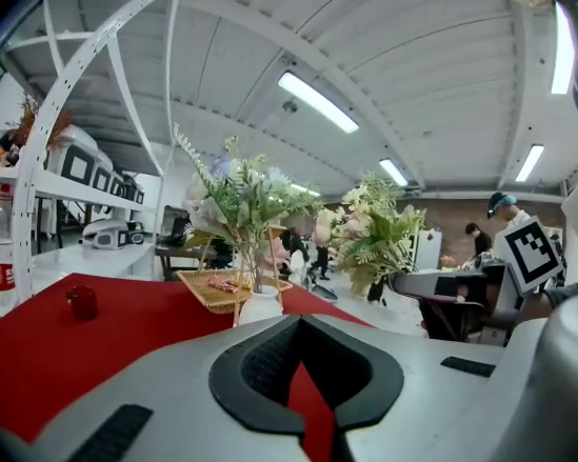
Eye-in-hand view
### closer to camera: the white vase at pixel [261, 305] or the spot at [411, 128]? Answer in a sentence.
Between the white vase at pixel [261, 305] and the spot at [411, 128], the lens is nearest to the white vase at pixel [261, 305].

### Depth estimate for the spot at [395, 219], please. I need it in metres. No need to be exact. Answer in a sentence.
The spot at [395, 219] sits 0.2 metres from the camera.

### In this photo, does the spot at [356, 179] lie less than 1.9 metres from the point the shot was taken from? Yes or no?
No.

### How far is the spot at [352, 144] away from the white vase at pixel [261, 305] in metres? No need to be exact. Answer in a sentence.
The vector from the spot at [352, 144] to the white vase at pixel [261, 305] has a length of 3.5 metres.

